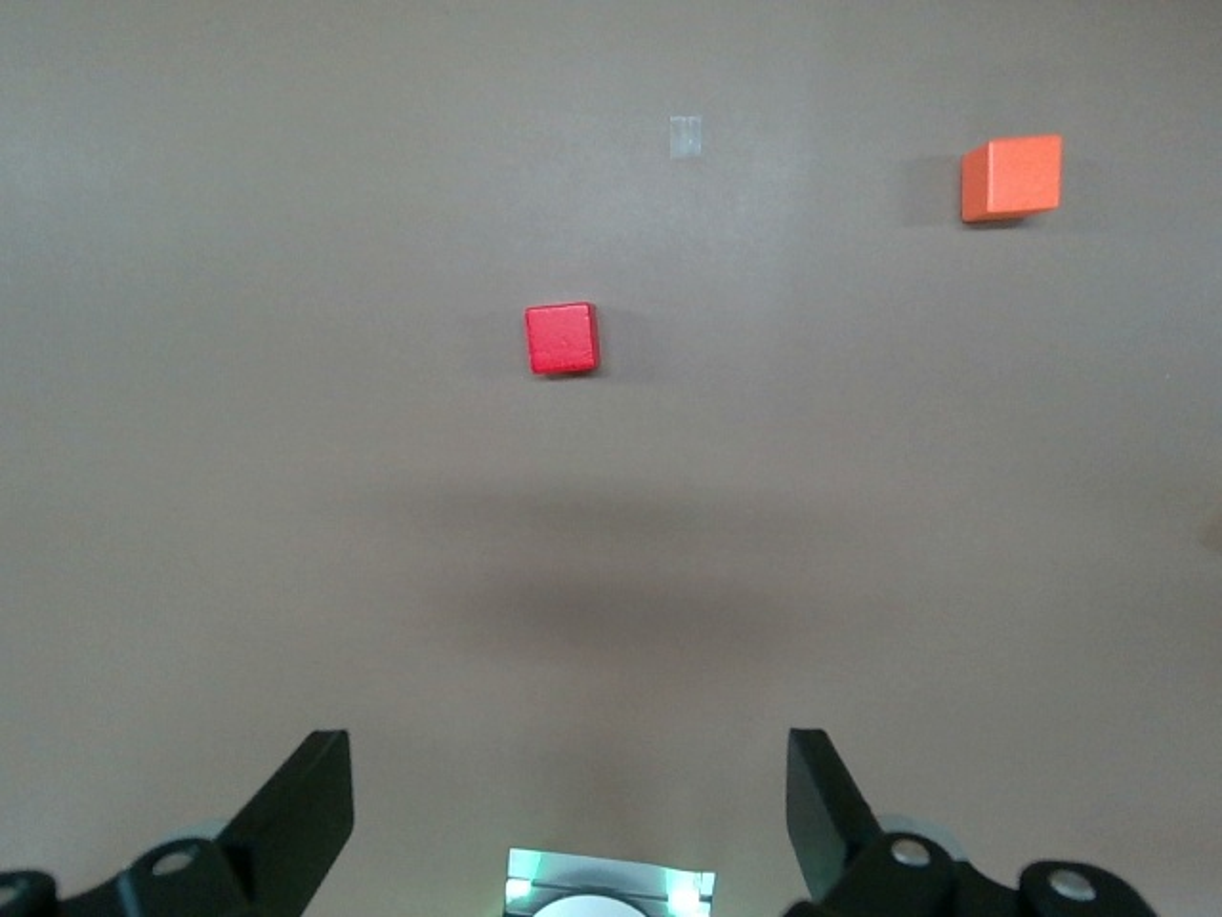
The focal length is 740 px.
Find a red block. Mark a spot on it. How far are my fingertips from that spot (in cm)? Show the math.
Where the fingertips would meet: pixel (570, 746), depth ≈ 16.4 cm
Red block: pixel (562, 333), depth ≈ 55.6 cm
Forward = object depth - fingertip depth = 55.6 - 16.4 = 39.2 cm
Right of the fingertips ≈ -3.1 cm
Down from the fingertips ≈ -16.2 cm
Straight-line distance = sqrt(forward^2 + right^2 + down^2) = sqrt(39.2^2 + (-3.1)^2 + (-16.2)^2) = 42.5 cm
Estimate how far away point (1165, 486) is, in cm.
59.6
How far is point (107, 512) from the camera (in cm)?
65.7
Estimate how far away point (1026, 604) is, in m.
0.62
